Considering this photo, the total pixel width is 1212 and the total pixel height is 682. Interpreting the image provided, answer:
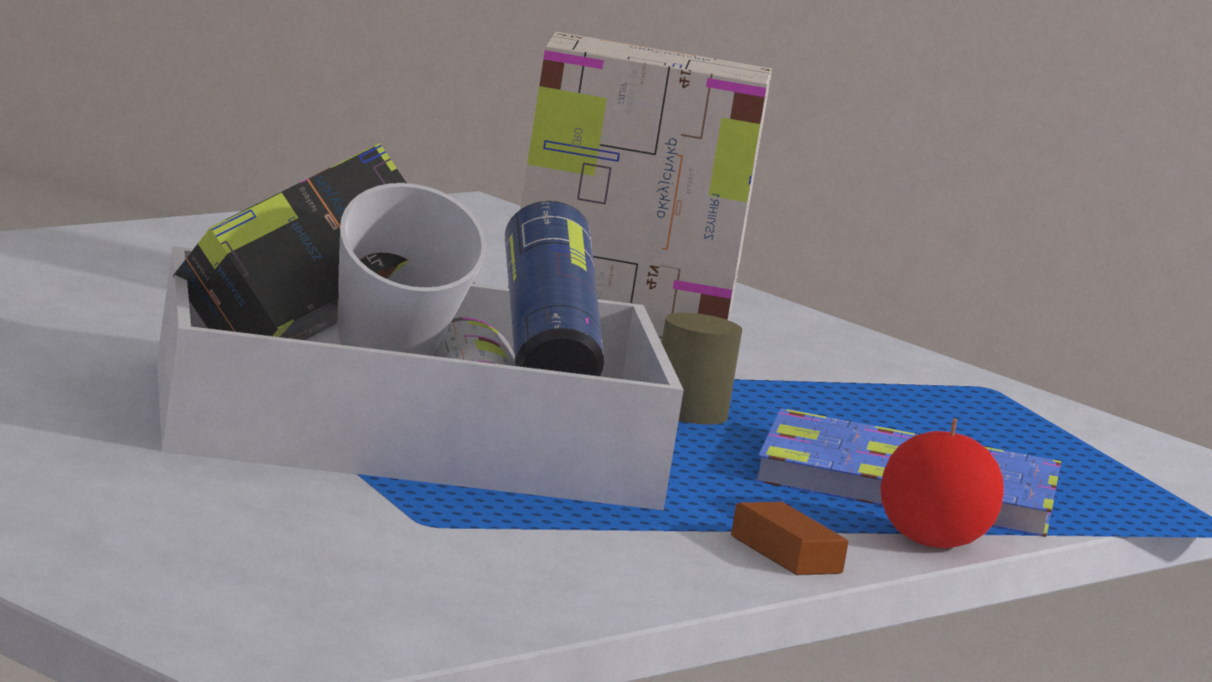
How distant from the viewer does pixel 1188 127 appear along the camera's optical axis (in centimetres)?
601.3

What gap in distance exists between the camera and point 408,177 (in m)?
6.56

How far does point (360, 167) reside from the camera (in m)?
2.75

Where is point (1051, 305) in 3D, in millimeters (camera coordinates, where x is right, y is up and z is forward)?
(608, 49, 6140)

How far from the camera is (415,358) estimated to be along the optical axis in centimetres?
263.8

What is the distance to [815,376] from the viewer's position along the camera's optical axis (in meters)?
3.06

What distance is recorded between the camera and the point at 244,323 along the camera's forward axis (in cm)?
270.1

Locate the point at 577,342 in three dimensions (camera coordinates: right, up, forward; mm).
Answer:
(-17, -1, 2668)

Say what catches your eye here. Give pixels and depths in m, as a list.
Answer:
- box [285,254]: 2.699 m
- can [553,290]: 2.695 m

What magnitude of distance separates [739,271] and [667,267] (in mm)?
3414

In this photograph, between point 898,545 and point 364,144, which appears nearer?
point 898,545

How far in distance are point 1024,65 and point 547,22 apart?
729 mm

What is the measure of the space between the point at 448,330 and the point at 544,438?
0.14 meters

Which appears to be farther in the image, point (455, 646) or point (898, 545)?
point (898, 545)

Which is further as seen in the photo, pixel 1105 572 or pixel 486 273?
pixel 486 273

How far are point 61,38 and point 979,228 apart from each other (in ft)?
4.94

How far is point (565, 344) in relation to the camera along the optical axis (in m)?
2.67

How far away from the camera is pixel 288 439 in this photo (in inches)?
104.00
